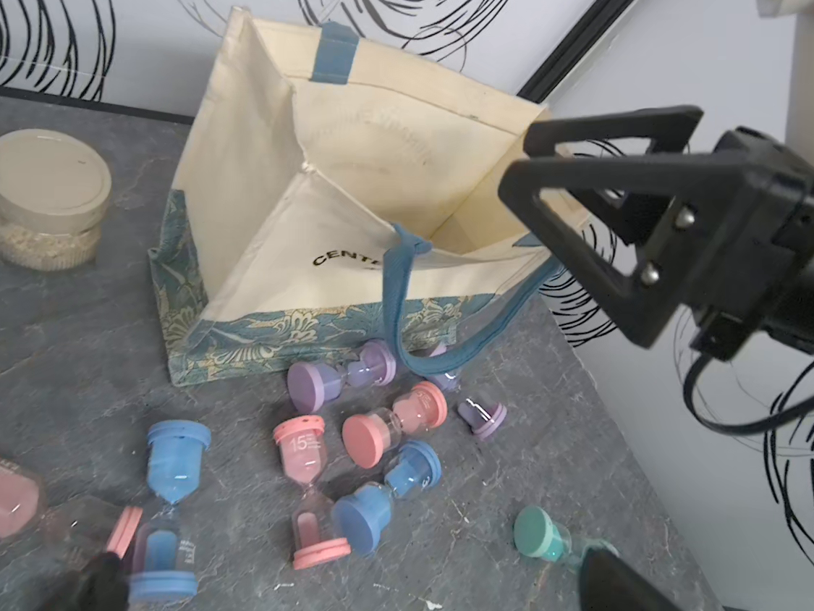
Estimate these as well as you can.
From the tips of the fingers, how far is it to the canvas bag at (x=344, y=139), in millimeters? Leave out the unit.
377
